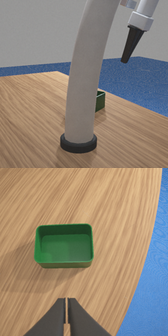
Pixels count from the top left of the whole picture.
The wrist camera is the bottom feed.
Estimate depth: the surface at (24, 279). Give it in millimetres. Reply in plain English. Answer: Close to 323 mm.
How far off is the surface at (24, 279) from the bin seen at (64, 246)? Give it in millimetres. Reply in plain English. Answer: 121 mm
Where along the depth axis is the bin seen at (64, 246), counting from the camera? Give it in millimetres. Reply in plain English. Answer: Roughly 347 mm from the viewpoint.
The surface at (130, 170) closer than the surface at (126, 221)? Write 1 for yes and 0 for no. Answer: 0
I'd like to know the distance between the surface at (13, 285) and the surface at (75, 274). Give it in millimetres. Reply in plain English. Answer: Roughly 147 mm in a straight line.
